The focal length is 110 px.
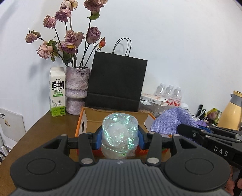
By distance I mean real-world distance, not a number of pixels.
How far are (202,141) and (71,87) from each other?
52.2 cm

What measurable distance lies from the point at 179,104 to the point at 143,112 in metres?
0.276

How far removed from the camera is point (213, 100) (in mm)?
751

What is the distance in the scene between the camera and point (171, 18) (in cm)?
53.7

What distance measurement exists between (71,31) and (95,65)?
0.649 feet

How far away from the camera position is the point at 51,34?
50.7 cm

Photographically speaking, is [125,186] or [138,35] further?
[138,35]

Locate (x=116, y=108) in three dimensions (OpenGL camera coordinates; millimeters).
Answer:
(-21, -40, -561)

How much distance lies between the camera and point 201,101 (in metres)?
0.736

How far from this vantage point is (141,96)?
1.906 feet

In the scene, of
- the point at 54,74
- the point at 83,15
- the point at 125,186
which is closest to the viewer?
the point at 125,186

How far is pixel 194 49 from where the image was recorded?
0.611 m

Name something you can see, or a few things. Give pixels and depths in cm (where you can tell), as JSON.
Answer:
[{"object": "pouch", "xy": [171, 122], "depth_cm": 18.7}, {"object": "milk carton", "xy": [57, 93], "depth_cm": 46.9}, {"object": "open red-and-orange cardboard box", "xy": [82, 122]}, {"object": "yellow thermos", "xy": [233, 110]}, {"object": "black paper bag", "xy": [118, 84], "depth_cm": 53.2}]

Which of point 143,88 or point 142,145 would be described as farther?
point 143,88

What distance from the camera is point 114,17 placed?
52.2 cm

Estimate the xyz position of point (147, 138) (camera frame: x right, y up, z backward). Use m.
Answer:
(0.027, -0.039, -0.108)

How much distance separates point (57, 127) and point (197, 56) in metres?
0.946

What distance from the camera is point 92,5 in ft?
0.846
